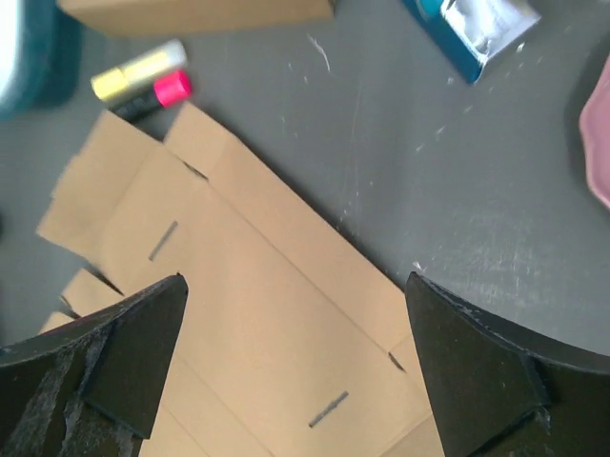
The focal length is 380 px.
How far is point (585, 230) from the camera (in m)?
0.30
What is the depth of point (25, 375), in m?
0.06
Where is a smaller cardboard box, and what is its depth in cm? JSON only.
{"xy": [115, 18], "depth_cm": 36.5}
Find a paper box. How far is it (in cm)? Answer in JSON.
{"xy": [295, 364], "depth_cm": 38.7}
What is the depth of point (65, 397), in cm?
7.3
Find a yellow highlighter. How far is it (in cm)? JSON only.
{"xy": [126, 78], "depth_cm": 39.9}
